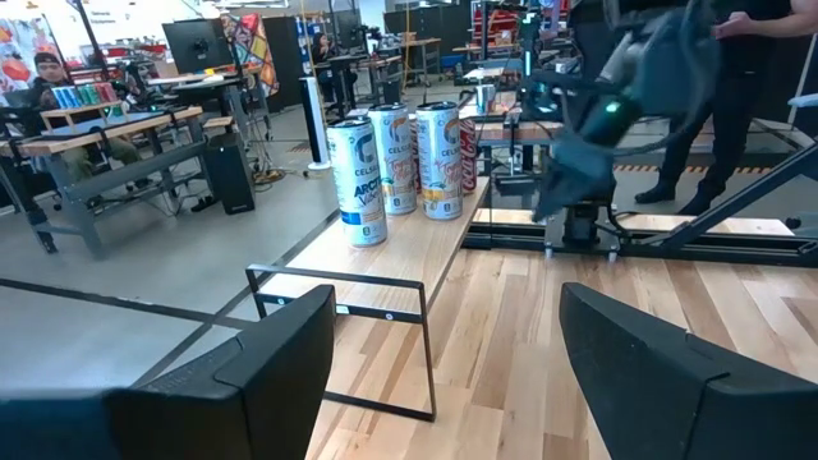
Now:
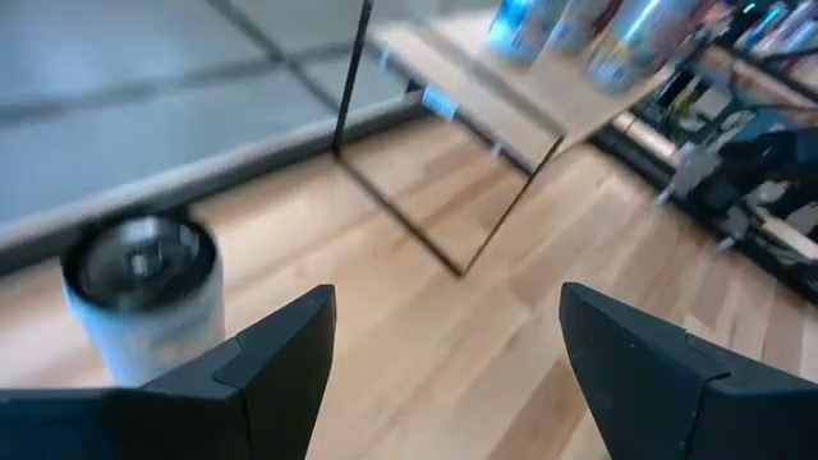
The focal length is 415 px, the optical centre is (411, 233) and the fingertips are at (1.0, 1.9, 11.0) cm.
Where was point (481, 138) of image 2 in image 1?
[376, 316]
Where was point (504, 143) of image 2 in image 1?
[390, 312]
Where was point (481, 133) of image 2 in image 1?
[372, 314]
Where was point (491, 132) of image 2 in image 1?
[378, 309]
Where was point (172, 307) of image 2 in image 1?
out of view
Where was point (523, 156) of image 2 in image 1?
[407, 314]
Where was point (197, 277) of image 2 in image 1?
out of view
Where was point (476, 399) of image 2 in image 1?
out of view
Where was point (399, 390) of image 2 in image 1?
out of view
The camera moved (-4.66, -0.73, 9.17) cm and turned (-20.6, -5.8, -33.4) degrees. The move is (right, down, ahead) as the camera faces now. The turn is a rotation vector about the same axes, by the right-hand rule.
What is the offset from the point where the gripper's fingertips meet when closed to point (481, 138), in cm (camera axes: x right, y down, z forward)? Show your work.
Same point in image 1: (376, 316)
Lens distortion: small
Corrected for the turn = (376, 316) rotated by (20.6, 5.8, 33.4) degrees = (419, 152)
Disparity in x = 419 - 481 = -62 px
Pixels from centre = 419 - 411 = 8 px
Depth = (focal length * move right - pixels from centre * move ahead) / disparity = (415 * (-4.66) - 8 * 9.17) / (-62) = (-1933.9 - 73.36) / (-62) = -2007.26 / (-62) = 32.4 cm
Right of the camera = (x - centre x) * depth / focal length = (481 - 411) * 32.4 / 415 = 5.5 cm
Down from the camera = (y - centre y) * depth / focal length = (138 - 233) * 32.4 / 415 = -7.4 cm
Offset = (right, down, depth) - fingertips = (5.5, -7.4, 32.4) - (1.0, 1.9, 11.0) = (4.5, -9.3, 21.4) cm
Between the fingers? no
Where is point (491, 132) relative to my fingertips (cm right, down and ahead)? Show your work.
Same point in image 1: (378, 309)
Lens distortion: small
Corrected for the turn = (378, 309) rotated by (20.6, 5.8, 33.4) degrees = (425, 148)
Disparity in x = 425 - 491 = -66 px
Pixels from centre = 425 - 411 = 14 px
Depth = (focal length * move right - pixels from centre * move ahead) / disparity = (415 * (-4.66) - 14 * 9.17) / (-66) = (-1933.9 - 128.38) / (-66) = -2062.28 / (-66) = 31.2 cm
Right of the camera = (x - centre x) * depth / focal length = (491 - 411) * 31.2 / 415 = 6.0 cm
Down from the camera = (y - centre y) * depth / focal length = (132 - 233) * 31.2 / 415 = -7.6 cm
Offset = (right, down, depth) - fingertips = (6.0, -7.6, 31.2) - (1.0, 1.9, 11.0) = (5.0, -9.5, 20.2) cm
Between the fingers? no
